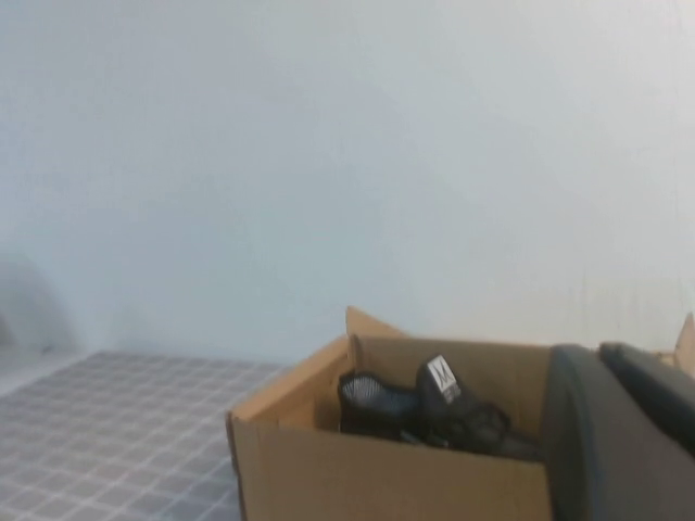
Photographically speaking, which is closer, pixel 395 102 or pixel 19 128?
pixel 395 102

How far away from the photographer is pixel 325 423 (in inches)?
24.90

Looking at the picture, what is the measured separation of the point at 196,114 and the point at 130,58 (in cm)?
12.3

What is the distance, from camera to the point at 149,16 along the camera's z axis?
0.871m

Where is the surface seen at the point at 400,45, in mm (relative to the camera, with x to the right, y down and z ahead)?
(71, -254, 748)

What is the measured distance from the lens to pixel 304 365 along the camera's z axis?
64.1 centimetres

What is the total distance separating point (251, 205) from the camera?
0.899 meters

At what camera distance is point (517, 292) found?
78.8 cm

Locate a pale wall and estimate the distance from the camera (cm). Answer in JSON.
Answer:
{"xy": [327, 163], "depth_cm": 83.4}

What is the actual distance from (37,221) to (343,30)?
2.079ft

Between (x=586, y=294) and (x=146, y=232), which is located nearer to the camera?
(x=586, y=294)

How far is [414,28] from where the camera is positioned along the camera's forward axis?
28.95 inches

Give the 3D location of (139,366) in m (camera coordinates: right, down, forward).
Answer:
(-0.309, 0.153, 1.020)

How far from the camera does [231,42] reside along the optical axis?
0.832 meters

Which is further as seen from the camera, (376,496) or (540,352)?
(540,352)

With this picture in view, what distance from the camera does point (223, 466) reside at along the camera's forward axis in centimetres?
69.6

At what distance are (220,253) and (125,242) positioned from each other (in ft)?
0.580

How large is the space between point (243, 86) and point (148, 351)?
0.468 m
